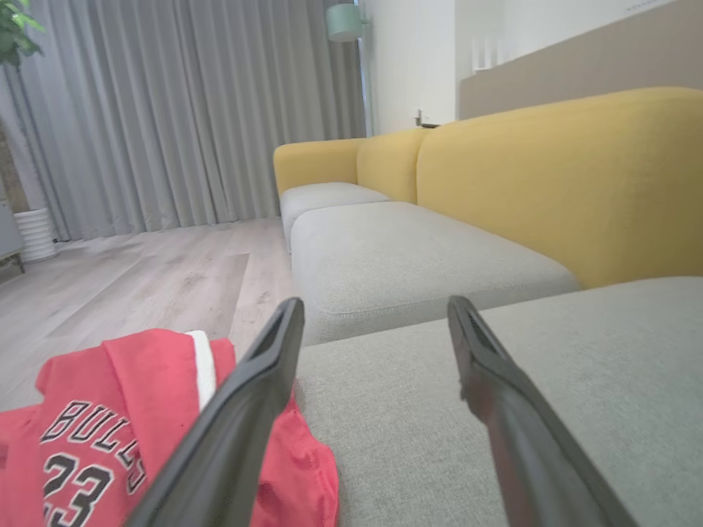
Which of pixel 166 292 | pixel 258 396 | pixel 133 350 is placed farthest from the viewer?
pixel 166 292

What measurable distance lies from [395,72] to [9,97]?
3.063m

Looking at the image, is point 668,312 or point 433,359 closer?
point 433,359

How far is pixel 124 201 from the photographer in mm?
3370

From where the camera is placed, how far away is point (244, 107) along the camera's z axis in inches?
133.06

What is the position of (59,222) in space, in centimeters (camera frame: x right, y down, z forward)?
(-258.2, -36.0, 327.7)

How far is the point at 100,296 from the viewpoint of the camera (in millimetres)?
1816

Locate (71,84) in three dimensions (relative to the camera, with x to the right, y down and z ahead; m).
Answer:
(-2.311, -1.482, 3.065)

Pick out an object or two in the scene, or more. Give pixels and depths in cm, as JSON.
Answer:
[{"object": "cloth", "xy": [125, 440], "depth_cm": 18.2}]

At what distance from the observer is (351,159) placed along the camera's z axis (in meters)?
2.778

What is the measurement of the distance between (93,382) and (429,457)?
0.708 feet

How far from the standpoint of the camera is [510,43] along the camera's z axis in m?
1.764

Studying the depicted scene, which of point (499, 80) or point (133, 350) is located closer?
point (133, 350)

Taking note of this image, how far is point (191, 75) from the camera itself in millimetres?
3232

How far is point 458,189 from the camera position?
128.6 cm

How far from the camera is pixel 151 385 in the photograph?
0.218 meters

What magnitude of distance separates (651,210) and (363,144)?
7.156 feet

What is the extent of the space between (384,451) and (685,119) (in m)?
0.783
